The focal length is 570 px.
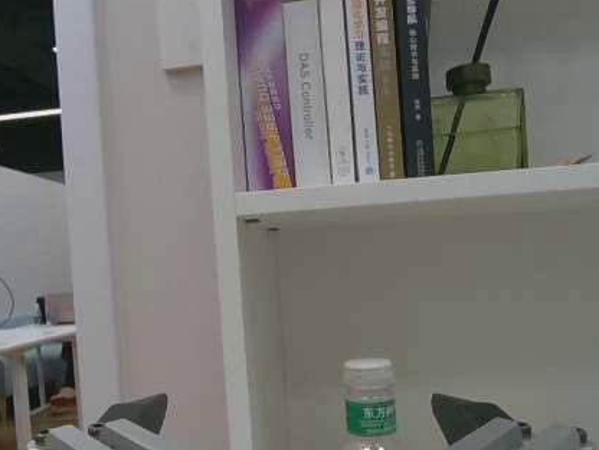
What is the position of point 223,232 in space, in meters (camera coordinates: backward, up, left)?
(-0.441, -0.007, 0.060)

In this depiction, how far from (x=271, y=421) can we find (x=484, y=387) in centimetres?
26.6

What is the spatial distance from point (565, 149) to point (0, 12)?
5.734m

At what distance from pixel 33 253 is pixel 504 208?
5.224 m

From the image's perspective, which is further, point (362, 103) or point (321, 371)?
point (321, 371)

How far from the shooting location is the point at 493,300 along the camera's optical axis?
652 millimetres

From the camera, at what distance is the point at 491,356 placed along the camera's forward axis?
64.9cm

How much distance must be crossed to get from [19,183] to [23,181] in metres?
0.055

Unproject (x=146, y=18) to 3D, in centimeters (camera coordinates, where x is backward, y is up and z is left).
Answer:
(-71.7, 25.6, 19.2)

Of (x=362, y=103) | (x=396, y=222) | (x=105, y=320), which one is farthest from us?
(x=105, y=320)

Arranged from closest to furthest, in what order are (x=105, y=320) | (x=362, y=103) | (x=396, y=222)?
1. (x=362, y=103)
2. (x=396, y=222)
3. (x=105, y=320)

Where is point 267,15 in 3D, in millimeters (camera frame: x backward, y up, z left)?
(-509, 182, 29)

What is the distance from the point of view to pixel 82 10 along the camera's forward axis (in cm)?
71.5

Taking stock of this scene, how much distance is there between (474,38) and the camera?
0.675m

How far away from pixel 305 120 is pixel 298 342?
0.929 feet

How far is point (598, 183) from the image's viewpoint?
422mm

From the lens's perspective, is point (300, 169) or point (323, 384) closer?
point (300, 169)

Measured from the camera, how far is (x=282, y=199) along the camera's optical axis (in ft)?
1.443

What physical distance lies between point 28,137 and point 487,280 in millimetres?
6734

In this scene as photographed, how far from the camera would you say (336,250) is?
669 mm

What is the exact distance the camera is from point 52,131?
246.02 inches

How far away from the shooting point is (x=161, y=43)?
2.318 ft

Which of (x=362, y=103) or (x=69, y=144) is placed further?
(x=69, y=144)
